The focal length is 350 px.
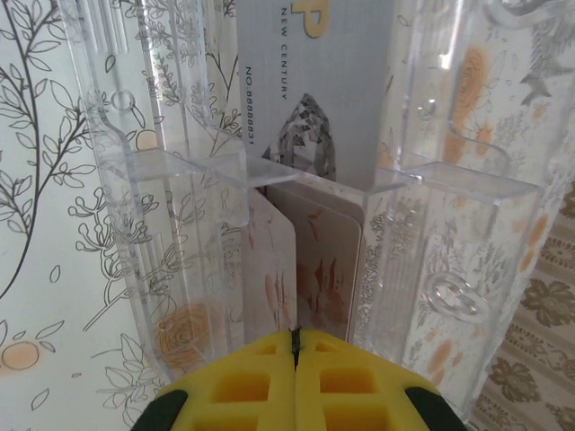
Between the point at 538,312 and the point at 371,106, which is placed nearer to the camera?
the point at 371,106

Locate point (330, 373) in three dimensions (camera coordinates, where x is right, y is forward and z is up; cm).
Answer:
(0.8, 7.0, -3.2)

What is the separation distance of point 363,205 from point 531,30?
0.803 ft

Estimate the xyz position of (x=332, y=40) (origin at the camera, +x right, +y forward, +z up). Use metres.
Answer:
(0.010, 0.082, 0.041)

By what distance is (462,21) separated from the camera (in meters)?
0.198

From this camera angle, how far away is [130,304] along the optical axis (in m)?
0.148

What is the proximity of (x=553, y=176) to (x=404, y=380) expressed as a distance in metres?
0.399

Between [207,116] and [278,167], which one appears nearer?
[278,167]

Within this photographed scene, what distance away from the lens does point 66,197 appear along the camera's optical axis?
120mm

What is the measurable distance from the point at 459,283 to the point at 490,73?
188mm

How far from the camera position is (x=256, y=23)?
100mm

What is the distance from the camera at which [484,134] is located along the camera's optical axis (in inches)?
10.07

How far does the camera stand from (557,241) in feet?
1.481

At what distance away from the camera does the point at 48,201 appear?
11.7 cm

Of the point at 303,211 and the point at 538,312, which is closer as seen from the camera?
the point at 303,211

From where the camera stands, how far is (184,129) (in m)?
0.134

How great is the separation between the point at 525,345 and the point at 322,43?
22.81 inches

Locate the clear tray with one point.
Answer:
[180, 206]
